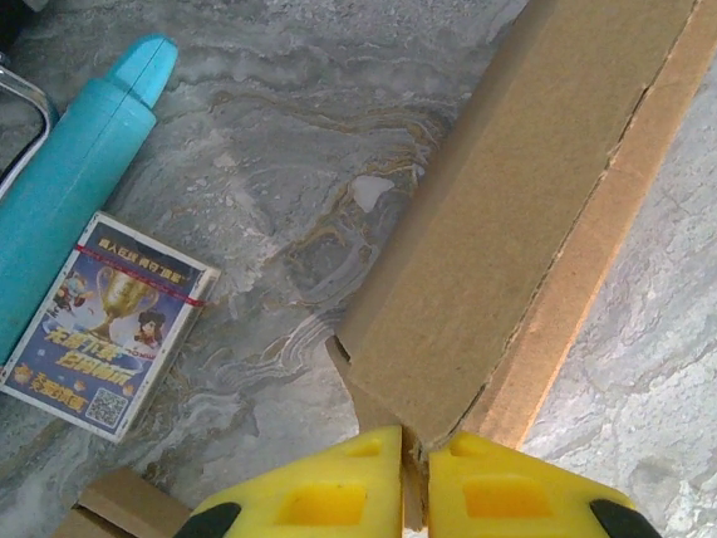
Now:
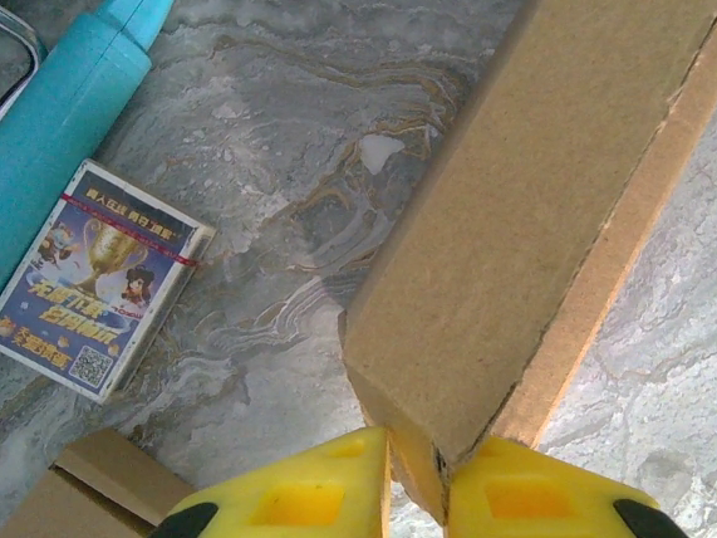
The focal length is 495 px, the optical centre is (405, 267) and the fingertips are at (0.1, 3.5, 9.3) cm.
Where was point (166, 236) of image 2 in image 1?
[175, 280]
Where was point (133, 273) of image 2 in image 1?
[145, 316]
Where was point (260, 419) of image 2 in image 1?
[269, 450]
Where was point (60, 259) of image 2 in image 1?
[75, 306]
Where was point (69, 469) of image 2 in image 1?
[91, 507]
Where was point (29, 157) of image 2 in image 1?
[43, 212]
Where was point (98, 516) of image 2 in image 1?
out of view
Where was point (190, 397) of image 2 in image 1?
[201, 433]
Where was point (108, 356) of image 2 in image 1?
[123, 396]
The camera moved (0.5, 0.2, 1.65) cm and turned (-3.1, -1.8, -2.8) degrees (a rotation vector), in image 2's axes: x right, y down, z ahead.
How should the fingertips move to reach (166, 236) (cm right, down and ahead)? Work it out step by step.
Match in image 1: (175, 280)
Lens distortion: small
Corrected for the turn = (175, 280) rotated by (3.1, 1.8, 2.8) degrees = (194, 242)
Parallax in x = 194 - 166 = 28 px
Pixels from centre = 194 - 405 = -211 px
Depth = (focal length · move right - pixels from centre · move ahead) / parallax = (495 · 0.5 - (-211) · 1.65) / 28 = (247.5 - (-348.15)) / 28 = 595.65 / 28 = 21.3 cm
Right of the camera = (x - centre x) · depth / focal length = (166 - 405) · 21.3 / 495 = -10.3 cm
Down from the camera = (y - centre y) · depth / focal length = (236 - 267) · 21.3 / 495 = -1.3 cm
From the fingertips = (right, down, depth) - fingertips = (-10.3, -1.3, 21.3) - (0.1, 3.5, 9.3) = (-10.4, -4.8, 12.0) cm
Between the fingers? no
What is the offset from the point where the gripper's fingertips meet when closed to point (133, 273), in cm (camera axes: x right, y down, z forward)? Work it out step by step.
Match in image 1: (145, 316)
Lens distortion: small
Corrected for the turn = (145, 316) rotated by (3.1, 1.8, 2.8) degrees = (164, 276)
Parallax in x = 164 - 133 = 31 px
Pixels from centre = 164 - 405 = -241 px
Depth = (focal length · move right - pixels from centre · move ahead) / parallax = (495 · 0.5 - (-241) · 1.65) / 31 = (247.5 - (-397.65)) / 31 = 645.15 / 31 = 20.8 cm
Right of the camera = (x - centre x) · depth / focal length = (133 - 405) · 20.8 / 495 = -11.4 cm
Down from the camera = (y - centre y) · depth / focal length = (273 - 267) · 20.8 / 495 = 0.3 cm
From the fingertips = (right, down, depth) - fingertips = (-11.4, 0.3, 20.8) - (0.1, 3.5, 9.3) = (-11.5, -3.2, 11.5) cm
Between the fingers? no
